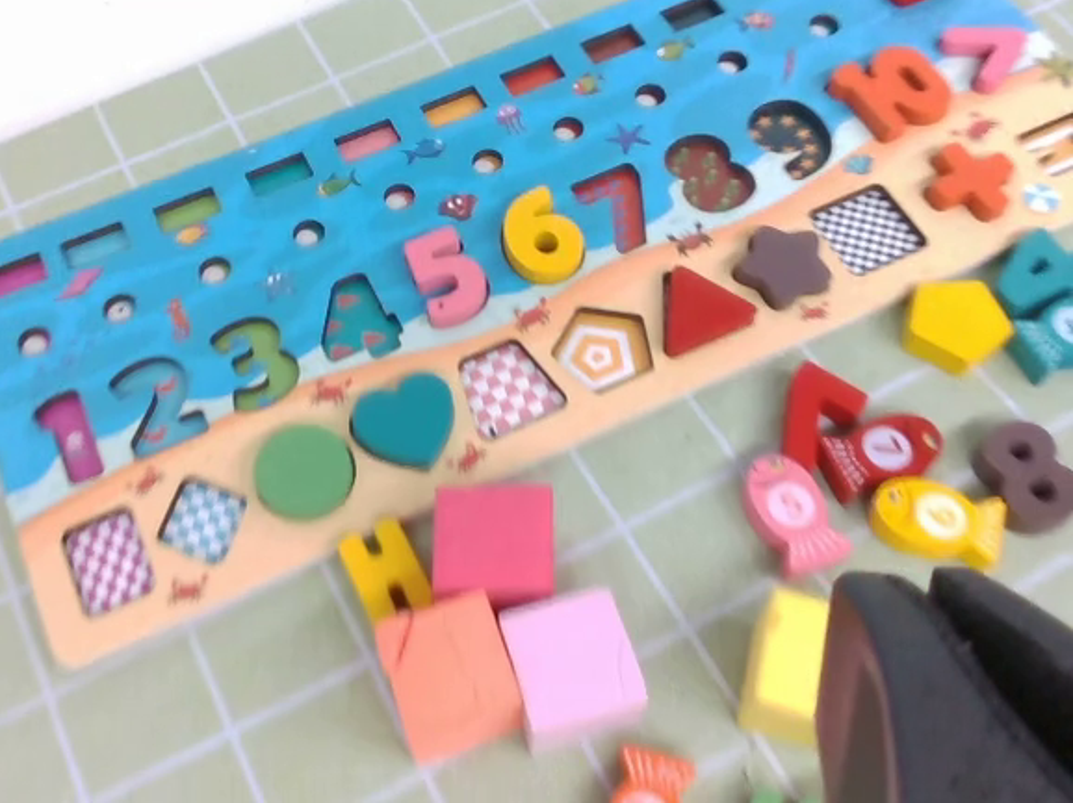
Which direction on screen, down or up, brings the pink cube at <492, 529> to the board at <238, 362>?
Up

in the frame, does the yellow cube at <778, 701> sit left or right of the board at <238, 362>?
Right

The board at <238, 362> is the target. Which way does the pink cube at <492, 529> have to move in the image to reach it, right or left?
Left

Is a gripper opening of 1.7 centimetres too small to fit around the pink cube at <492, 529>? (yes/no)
Yes

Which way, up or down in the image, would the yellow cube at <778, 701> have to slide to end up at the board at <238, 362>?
Up

